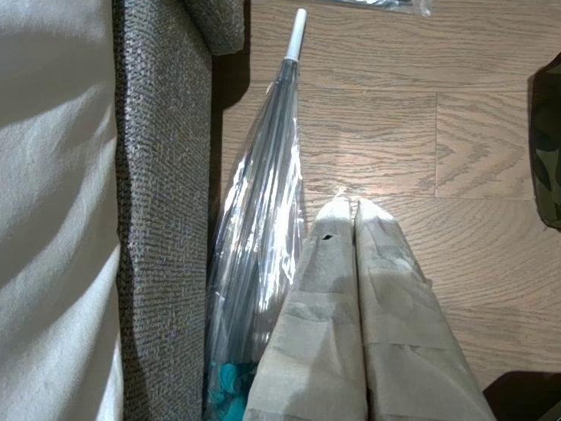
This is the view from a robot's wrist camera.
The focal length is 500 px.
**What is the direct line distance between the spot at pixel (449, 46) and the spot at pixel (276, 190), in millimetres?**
The direct distance between the spot at pixel (449, 46) and the spot at pixel (276, 190) works out to 289mm.

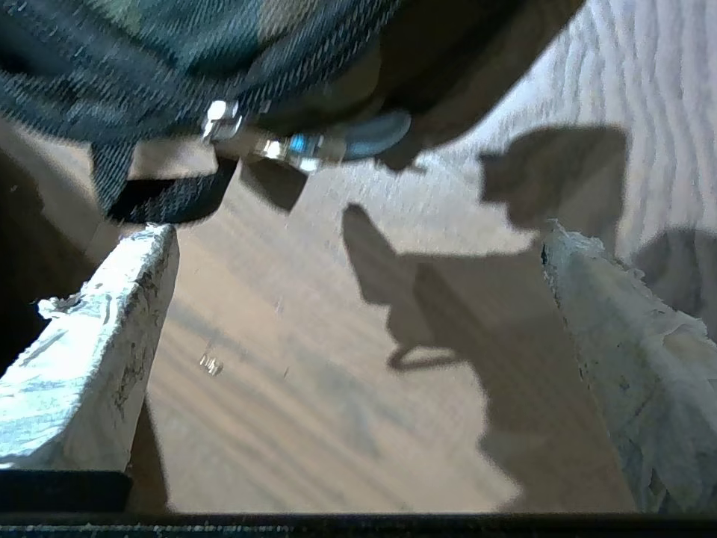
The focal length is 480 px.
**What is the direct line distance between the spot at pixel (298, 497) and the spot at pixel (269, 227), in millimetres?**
The direct distance between the spot at pixel (298, 497) and the spot at pixel (269, 227) works out to 203mm.

